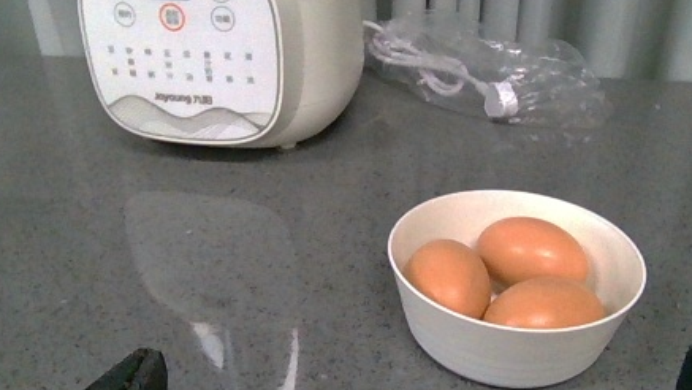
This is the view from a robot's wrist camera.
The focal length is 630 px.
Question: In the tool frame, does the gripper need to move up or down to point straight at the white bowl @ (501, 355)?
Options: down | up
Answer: down

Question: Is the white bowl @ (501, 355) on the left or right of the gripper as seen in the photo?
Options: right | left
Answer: right

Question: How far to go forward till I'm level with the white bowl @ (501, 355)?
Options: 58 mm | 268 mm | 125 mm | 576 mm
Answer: 125 mm

